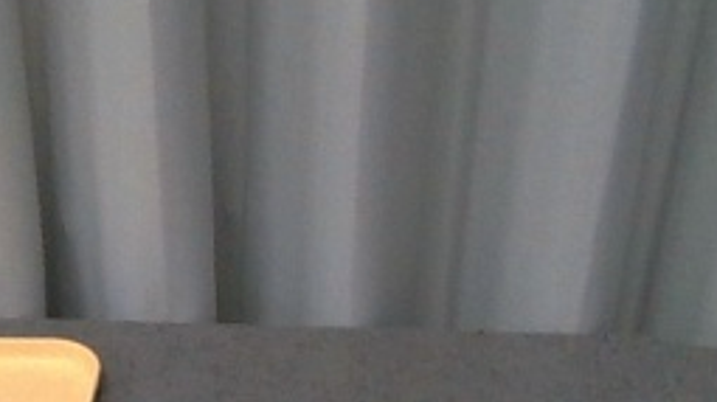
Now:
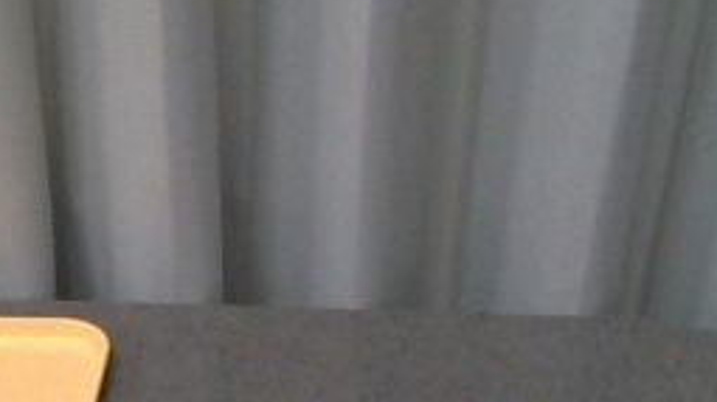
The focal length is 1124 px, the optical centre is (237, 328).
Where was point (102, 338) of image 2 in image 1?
[92, 359]
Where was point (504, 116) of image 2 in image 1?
[501, 131]
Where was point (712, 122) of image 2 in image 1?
[712, 136]
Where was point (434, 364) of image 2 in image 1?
[431, 383]
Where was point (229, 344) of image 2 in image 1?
[222, 364]
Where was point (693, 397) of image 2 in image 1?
out of view
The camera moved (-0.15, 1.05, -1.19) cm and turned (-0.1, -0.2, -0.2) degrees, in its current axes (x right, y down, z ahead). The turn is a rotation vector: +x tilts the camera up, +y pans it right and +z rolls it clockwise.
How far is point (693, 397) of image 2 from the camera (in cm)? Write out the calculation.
In image 1: out of view, so can't triangulate
Depth ≈ 63.8 cm
